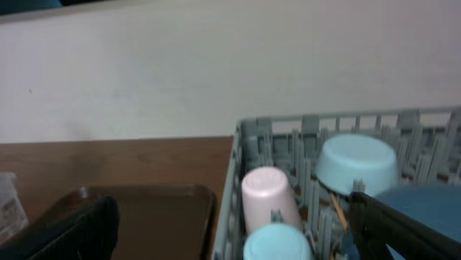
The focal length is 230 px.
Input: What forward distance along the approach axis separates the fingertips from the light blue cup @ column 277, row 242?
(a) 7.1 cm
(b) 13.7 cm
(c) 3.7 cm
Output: a
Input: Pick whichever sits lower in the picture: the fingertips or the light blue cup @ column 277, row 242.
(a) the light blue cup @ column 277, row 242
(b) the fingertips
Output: a
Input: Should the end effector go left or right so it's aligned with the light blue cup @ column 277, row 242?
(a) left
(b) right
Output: b
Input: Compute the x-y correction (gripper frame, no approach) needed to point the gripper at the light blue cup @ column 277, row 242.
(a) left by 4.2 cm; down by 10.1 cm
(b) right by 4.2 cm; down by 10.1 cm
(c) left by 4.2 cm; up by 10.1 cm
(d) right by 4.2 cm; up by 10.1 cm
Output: b
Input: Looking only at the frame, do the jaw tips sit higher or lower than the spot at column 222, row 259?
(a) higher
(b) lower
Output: a
